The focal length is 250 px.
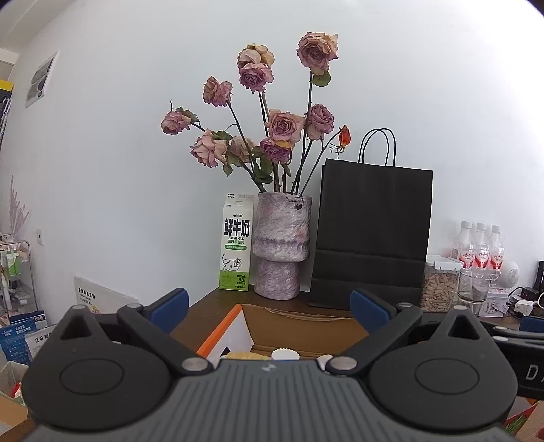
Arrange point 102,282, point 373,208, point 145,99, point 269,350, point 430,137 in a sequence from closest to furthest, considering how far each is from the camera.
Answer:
point 269,350
point 373,208
point 430,137
point 145,99
point 102,282

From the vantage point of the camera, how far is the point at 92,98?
0.813 meters

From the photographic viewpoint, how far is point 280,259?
552mm

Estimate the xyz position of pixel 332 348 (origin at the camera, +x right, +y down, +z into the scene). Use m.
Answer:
(0.090, 0.175, 0.331)

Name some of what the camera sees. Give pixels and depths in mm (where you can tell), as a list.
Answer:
- white ridged cap (285, 354)
- open cardboard box (299, 326): 336 mm
- milk carton (236, 247): 602 mm

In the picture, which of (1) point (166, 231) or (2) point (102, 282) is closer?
(1) point (166, 231)

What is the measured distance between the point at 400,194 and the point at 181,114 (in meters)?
0.514

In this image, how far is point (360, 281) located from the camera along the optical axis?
52.6 centimetres

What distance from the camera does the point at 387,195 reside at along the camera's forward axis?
0.514 meters

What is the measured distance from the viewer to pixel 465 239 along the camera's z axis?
0.526 meters

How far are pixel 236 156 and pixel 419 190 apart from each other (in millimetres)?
407

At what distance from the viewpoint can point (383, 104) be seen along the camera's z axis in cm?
59.0

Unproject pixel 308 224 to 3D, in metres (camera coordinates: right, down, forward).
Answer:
(0.090, -0.006, 0.585)

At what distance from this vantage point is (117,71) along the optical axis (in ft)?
2.543

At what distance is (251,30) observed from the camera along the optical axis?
0.650 meters

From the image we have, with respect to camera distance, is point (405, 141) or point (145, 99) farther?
point (145, 99)

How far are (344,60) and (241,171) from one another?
45.4 centimetres

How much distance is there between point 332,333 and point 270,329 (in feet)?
0.290
